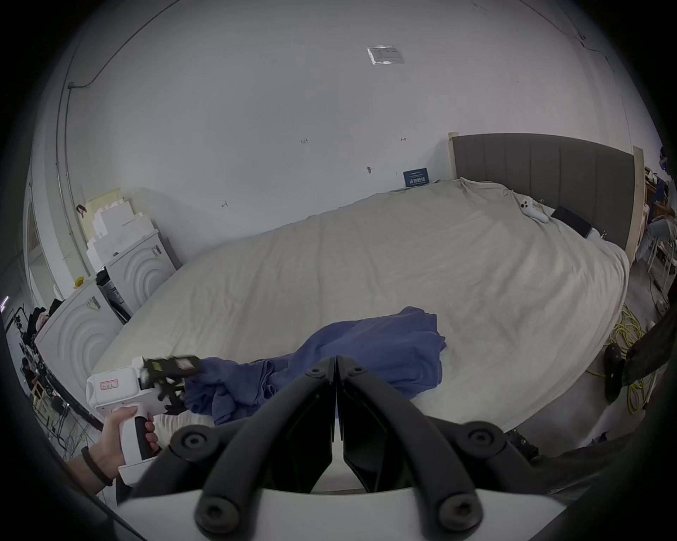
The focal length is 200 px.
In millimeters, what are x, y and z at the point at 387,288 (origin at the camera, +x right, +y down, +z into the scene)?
(104, 38, 420)

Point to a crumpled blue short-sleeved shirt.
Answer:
(366, 351)

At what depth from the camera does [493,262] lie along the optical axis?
0.375 meters

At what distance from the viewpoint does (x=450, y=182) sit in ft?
3.322

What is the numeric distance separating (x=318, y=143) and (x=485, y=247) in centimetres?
107.8

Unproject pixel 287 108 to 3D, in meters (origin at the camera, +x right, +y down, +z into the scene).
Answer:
(-0.308, -0.984, 0.931)

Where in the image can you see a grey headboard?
(541, 176)

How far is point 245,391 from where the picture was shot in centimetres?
24.1

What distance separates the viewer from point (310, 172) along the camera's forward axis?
3.761 feet

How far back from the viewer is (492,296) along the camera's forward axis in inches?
12.00

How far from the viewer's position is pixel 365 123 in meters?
1.013

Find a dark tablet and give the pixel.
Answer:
[572,221]

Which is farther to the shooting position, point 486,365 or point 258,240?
point 258,240

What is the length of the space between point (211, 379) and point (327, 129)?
129.7 cm

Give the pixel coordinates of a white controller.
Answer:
(532, 209)

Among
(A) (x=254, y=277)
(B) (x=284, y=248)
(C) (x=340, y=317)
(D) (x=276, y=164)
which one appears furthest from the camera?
(D) (x=276, y=164)

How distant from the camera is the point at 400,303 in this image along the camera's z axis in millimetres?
374

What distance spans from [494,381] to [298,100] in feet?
4.778

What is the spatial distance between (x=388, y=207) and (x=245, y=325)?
774 millimetres

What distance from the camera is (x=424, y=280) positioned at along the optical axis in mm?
408

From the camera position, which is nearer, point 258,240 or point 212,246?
point 258,240

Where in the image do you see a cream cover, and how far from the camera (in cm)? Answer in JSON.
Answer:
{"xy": [366, 262], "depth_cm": 52.8}
